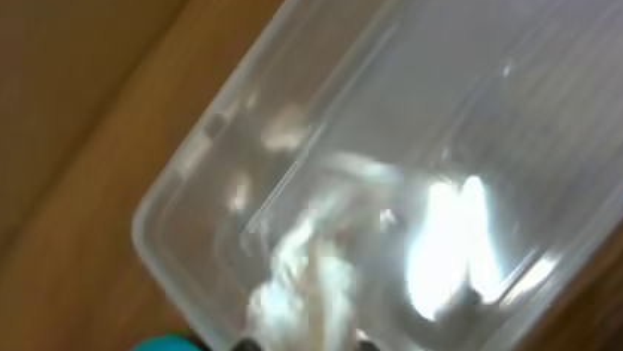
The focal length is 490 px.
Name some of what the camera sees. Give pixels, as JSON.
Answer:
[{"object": "crumpled white napkin", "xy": [309, 289]}, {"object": "clear tub", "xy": [547, 57]}]

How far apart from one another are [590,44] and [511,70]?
0.155 feet

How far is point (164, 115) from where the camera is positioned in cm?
41.6

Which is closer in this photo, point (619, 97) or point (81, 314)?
point (619, 97)

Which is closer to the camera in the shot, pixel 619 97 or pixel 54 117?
pixel 619 97

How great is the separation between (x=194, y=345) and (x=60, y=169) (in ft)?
0.717

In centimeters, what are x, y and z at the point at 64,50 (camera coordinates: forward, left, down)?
(38.2, 19.6, -9.9)

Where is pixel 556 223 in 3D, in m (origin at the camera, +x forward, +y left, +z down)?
(0.285, -0.144, 0.028)

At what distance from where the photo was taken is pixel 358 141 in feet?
1.118

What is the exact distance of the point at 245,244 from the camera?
1.155ft

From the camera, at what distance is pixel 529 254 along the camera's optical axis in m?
0.287

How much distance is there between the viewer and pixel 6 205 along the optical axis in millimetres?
425

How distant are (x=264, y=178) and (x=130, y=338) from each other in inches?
6.74

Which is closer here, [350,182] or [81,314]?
[350,182]

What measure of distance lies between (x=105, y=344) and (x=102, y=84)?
0.221m

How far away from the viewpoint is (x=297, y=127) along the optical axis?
0.346 meters

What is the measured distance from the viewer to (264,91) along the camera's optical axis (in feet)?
0.937

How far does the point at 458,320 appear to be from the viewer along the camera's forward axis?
0.290 metres
